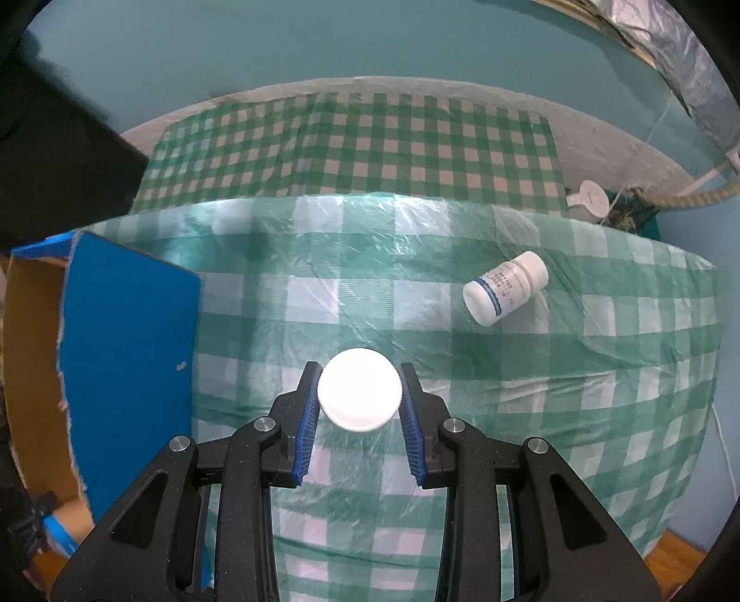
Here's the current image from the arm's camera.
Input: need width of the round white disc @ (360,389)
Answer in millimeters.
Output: 30
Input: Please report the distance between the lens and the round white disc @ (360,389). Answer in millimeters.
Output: 95
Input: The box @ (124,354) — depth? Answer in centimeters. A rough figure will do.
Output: 12
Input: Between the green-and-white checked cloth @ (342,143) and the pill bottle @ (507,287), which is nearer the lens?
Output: pill bottle
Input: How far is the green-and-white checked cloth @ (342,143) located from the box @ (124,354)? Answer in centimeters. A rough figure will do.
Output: 59
